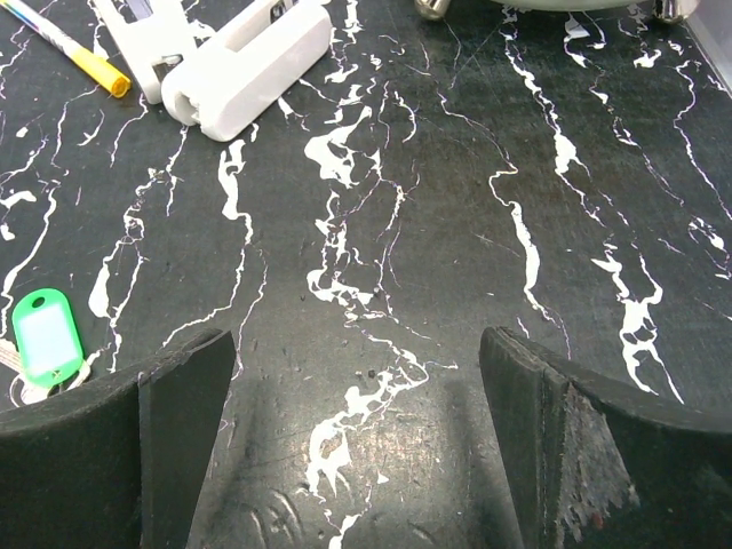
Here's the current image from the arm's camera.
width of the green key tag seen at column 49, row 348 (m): 0.023
